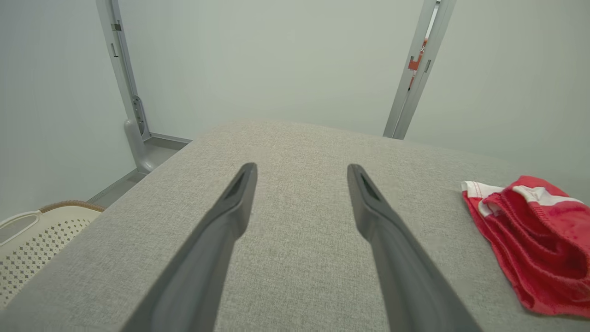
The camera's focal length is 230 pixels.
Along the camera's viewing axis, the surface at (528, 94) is 0.617m out.
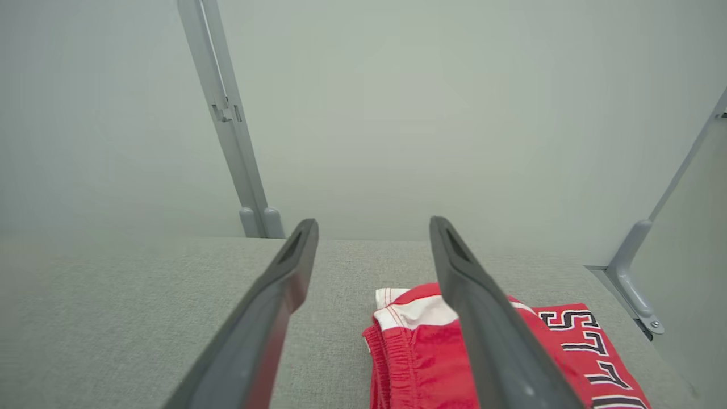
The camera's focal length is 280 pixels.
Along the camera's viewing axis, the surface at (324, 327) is 0.297m out.
